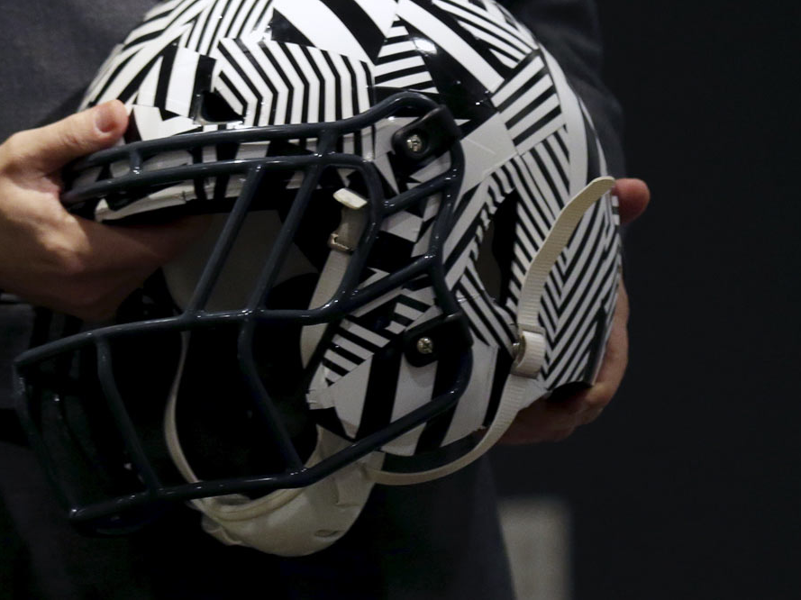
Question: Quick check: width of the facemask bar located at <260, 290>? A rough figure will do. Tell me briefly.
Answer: About 8in across.

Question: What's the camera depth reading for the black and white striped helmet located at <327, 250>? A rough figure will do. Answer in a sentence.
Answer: It's roughly 42in from the lens.

